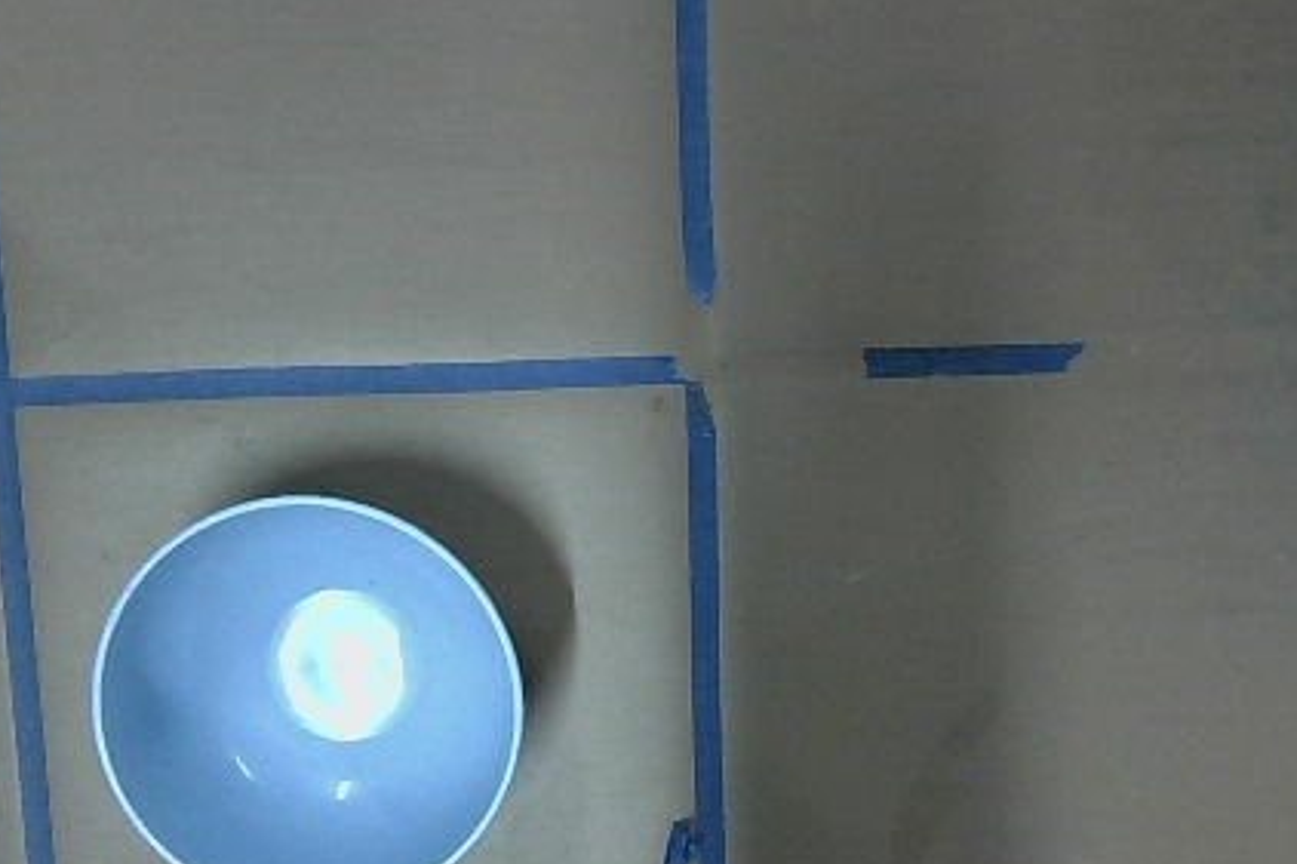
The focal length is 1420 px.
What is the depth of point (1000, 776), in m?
0.504
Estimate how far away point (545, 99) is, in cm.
47.1
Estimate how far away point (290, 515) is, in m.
0.457
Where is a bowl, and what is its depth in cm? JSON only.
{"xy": [308, 684], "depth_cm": 49.5}
